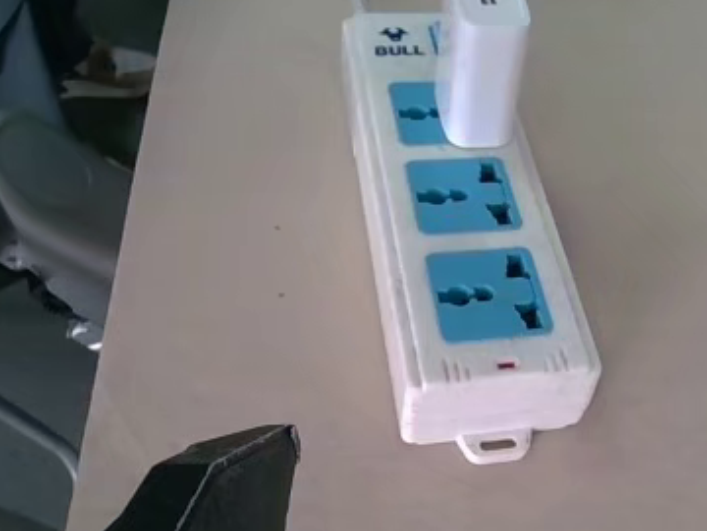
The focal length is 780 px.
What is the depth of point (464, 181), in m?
0.255
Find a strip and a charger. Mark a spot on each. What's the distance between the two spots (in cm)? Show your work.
Strip: pixel (476, 274), depth ≈ 23.5 cm
Charger: pixel (486, 54), depth ≈ 23.8 cm
Offset across the image ≈ 6.8 cm
Depth offset = 23.8 - 23.5 = 0.3 cm
Straight-line distance = √(offset across the image² + depth offset²) = √(6.8² + 0.3²) = 6.8 cm
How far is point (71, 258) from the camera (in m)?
0.441
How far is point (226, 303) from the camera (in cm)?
25.2
